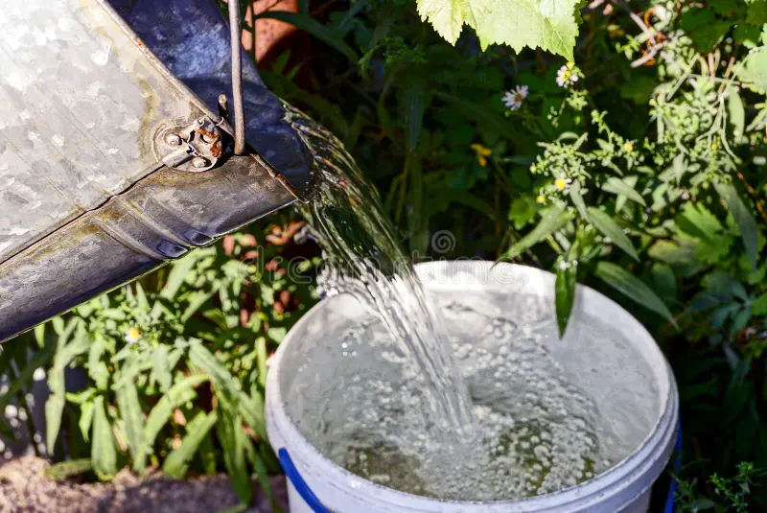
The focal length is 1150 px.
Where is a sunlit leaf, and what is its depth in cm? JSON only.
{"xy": [741, 221], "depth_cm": 79.0}
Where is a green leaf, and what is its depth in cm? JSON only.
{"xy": [234, 449], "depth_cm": 89.0}
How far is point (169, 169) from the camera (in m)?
0.558
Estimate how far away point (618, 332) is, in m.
0.780
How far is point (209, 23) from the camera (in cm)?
57.1
